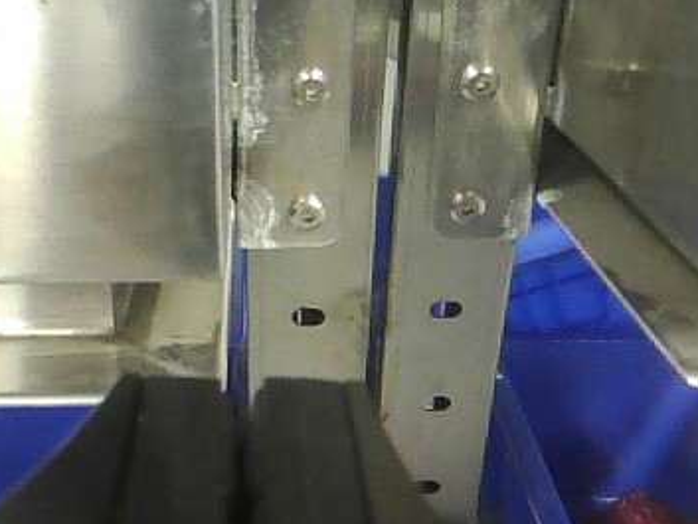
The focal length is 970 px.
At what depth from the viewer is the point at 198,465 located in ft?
0.31

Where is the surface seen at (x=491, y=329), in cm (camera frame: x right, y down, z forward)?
(5.6, 2.7, 40.0)

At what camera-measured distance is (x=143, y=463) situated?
9.3 centimetres

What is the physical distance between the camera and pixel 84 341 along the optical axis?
228 mm

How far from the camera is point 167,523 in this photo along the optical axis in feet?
0.28

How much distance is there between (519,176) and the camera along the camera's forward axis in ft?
1.17

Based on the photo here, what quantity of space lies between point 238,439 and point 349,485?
0.01 metres

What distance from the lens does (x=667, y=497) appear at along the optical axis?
37.79 inches

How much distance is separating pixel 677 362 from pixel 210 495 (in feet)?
0.67

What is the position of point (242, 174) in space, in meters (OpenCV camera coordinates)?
(-0.040, -0.033, 0.370)

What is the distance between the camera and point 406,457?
422mm

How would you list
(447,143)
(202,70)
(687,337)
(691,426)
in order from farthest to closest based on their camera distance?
(691,426)
(447,143)
(687,337)
(202,70)

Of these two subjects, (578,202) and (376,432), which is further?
(578,202)

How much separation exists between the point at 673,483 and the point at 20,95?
874 mm

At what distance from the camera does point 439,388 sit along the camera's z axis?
1.343 ft

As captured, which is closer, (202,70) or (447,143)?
(202,70)

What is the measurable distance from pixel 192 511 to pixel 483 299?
31.4 cm

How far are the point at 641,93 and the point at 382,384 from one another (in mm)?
180

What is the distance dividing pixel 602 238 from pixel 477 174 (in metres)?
0.05

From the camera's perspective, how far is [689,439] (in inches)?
37.00

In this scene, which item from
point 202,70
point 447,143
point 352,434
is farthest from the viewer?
point 447,143

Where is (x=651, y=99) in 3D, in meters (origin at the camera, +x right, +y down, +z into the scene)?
(0.077, -0.042, 0.264)
